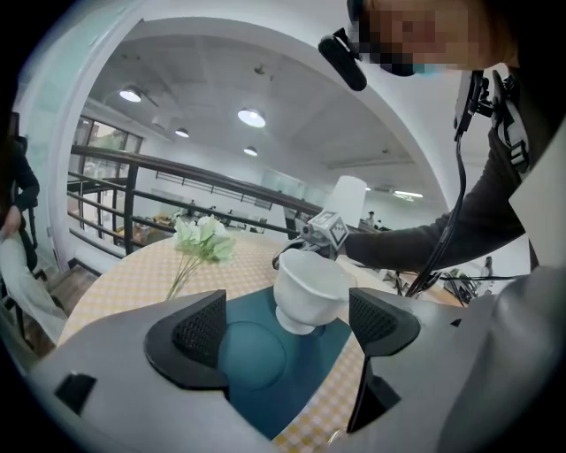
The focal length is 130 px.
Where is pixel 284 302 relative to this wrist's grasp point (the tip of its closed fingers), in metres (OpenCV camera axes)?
(-0.011, 0.027, 0.019)

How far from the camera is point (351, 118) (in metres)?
2.447

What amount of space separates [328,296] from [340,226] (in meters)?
0.212

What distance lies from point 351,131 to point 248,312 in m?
4.217

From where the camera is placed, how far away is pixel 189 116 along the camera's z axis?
10.045 ft

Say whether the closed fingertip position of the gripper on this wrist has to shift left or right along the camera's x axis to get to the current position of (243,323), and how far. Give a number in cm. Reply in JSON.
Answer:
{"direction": "left", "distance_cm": 5.9}

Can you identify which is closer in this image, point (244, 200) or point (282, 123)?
point (282, 123)

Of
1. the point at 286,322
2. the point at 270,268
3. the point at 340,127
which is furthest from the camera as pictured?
the point at 340,127

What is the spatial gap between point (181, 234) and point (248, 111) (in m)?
2.365

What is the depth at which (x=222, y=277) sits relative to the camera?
280 mm

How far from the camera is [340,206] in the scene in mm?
456

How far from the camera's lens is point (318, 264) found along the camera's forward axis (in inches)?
7.17

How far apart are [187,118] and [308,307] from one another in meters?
5.730

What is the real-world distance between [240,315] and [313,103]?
376.7 centimetres

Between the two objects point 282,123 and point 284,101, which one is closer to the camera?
point 284,101

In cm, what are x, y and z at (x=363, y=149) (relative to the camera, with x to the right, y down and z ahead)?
(235.5, -236.0, 348.2)

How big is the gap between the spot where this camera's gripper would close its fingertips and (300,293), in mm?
15

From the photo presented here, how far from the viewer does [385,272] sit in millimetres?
1104

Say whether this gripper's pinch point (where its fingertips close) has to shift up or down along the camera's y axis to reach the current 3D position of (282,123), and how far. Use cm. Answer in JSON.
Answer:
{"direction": "up", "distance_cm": 326.1}

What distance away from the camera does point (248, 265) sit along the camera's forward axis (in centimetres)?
36.7

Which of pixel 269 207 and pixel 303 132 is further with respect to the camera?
pixel 269 207

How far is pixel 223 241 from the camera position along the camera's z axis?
326 mm

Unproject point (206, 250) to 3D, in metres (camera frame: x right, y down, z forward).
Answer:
(-0.196, 0.063, 0.296)

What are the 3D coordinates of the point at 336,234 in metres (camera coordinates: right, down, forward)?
(0.112, 0.020, 0.291)

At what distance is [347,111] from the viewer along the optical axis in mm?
2285

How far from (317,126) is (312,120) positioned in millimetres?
242

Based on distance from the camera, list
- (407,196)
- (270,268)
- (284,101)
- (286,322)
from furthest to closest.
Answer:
1. (407,196)
2. (284,101)
3. (270,268)
4. (286,322)
